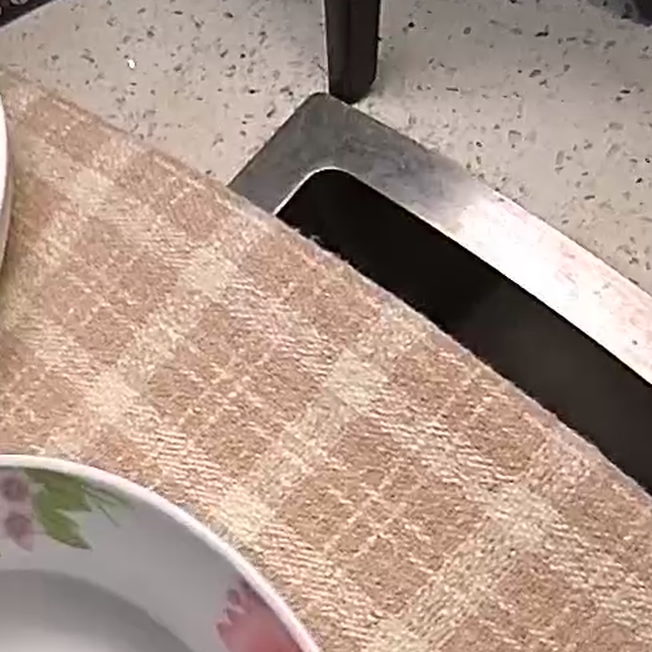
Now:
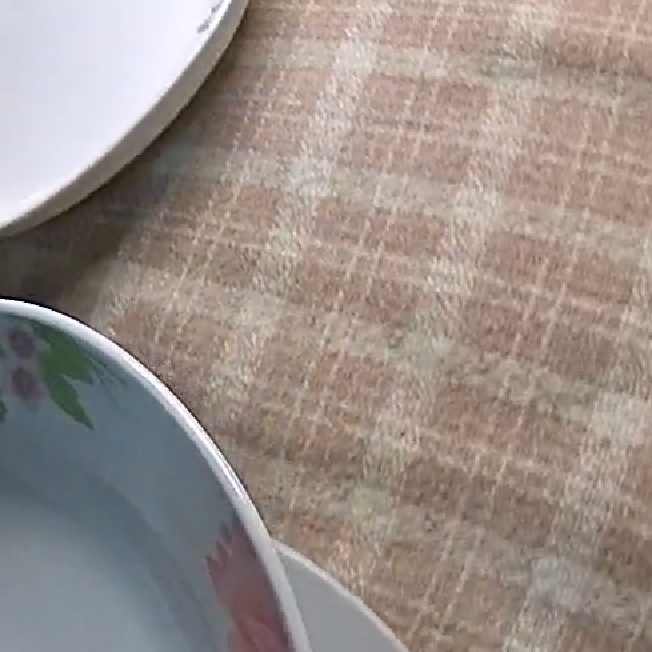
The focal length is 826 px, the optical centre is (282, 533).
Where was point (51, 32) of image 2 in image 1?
out of view
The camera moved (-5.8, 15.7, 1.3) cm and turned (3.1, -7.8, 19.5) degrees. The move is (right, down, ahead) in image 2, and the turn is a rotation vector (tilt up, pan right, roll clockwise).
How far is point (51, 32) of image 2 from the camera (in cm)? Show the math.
Same point in image 1: out of view, so can't triangulate
Estimated depth ~ 25.4 cm
